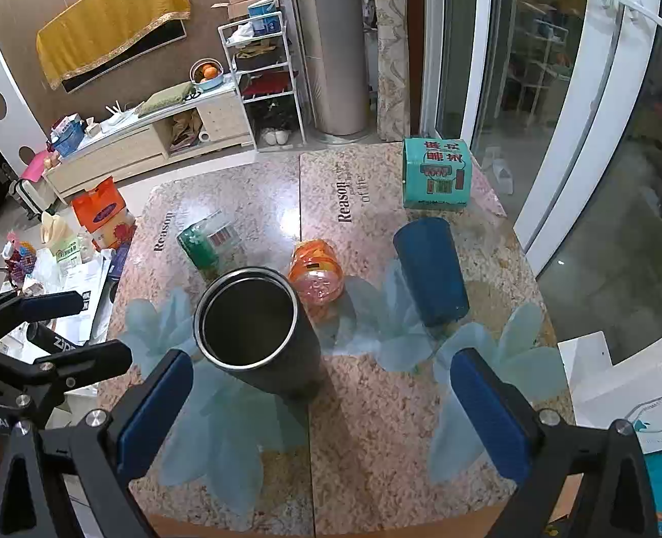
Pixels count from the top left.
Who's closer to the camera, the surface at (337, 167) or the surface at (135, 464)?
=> surface at (135, 464)
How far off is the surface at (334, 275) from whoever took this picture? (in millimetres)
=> 348
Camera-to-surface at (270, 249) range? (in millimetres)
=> 443
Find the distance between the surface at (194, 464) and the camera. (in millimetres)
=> 290
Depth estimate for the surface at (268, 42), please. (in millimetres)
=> 1272
